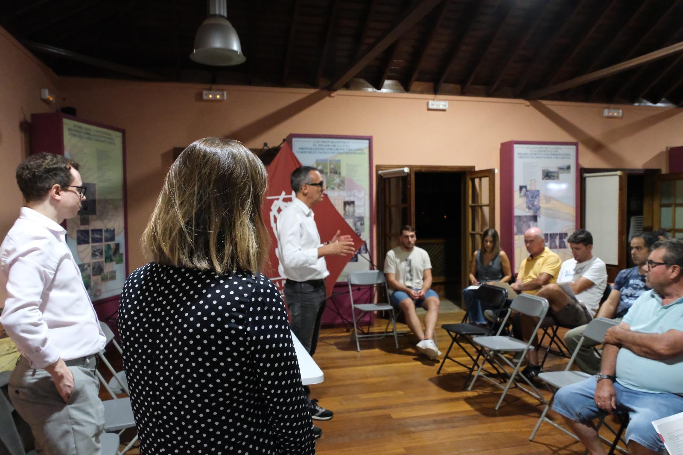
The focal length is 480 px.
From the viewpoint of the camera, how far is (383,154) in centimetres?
695

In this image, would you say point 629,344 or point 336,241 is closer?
point 629,344

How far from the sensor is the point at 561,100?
25.0ft

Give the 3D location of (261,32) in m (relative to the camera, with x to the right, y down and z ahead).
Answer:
(-0.99, -2.42, 5.99)

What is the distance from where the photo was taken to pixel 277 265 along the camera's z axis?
557 cm

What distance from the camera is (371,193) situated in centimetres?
679

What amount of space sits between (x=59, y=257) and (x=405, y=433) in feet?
8.26

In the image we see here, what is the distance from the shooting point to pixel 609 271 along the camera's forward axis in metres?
7.36

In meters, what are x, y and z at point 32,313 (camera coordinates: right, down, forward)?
(-1.11, 0.31, 1.73)

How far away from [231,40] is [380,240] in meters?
3.64

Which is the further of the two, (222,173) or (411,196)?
(411,196)

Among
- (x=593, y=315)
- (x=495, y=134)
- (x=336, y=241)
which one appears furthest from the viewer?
(x=495, y=134)

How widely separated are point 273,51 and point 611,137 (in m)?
5.53

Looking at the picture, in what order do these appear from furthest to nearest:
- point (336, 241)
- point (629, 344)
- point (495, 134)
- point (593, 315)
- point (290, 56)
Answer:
point (495, 134) → point (290, 56) → point (593, 315) → point (336, 241) → point (629, 344)

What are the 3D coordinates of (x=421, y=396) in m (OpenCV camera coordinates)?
(0.68, 1.42, 4.05)

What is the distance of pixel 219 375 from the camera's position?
957mm

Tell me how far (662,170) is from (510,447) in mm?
6856

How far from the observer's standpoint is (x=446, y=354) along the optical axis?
4586 mm

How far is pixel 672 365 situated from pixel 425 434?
160cm

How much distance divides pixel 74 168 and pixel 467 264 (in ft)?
20.4

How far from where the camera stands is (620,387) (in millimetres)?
2658

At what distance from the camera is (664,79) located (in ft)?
25.2

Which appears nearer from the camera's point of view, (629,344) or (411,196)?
(629,344)
